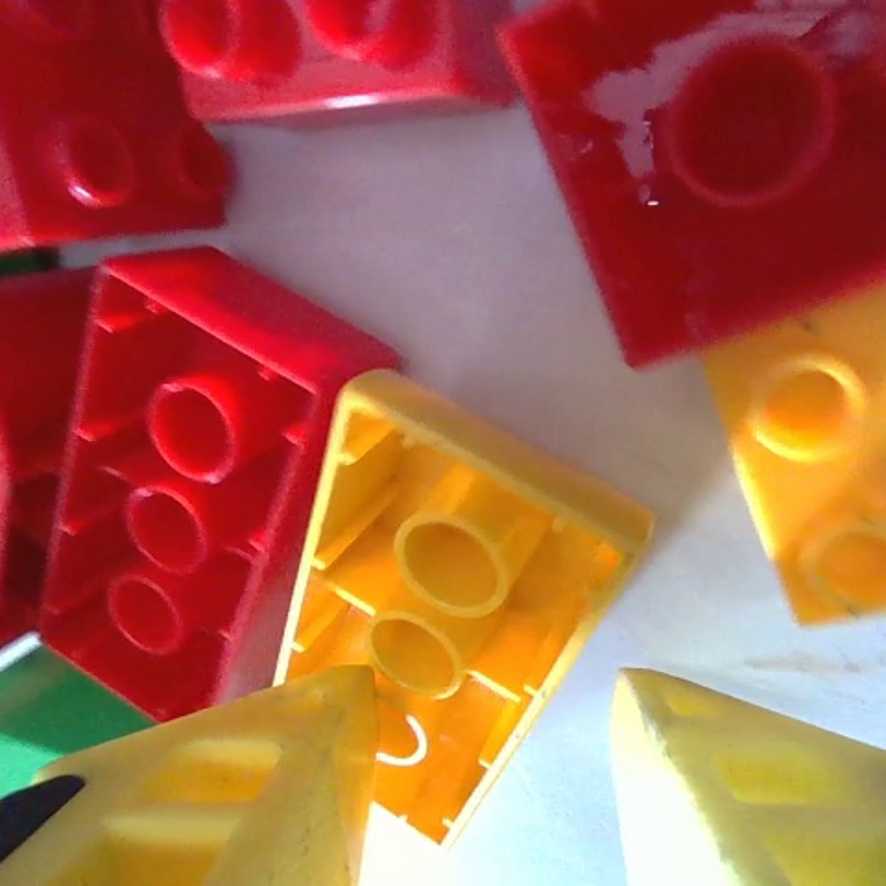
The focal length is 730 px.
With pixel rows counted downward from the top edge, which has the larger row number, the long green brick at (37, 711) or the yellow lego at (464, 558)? the long green brick
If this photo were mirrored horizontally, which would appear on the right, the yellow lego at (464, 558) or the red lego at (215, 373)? the red lego
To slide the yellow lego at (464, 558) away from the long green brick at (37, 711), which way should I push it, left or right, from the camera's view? right
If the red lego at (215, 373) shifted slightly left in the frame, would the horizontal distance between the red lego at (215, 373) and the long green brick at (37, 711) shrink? yes
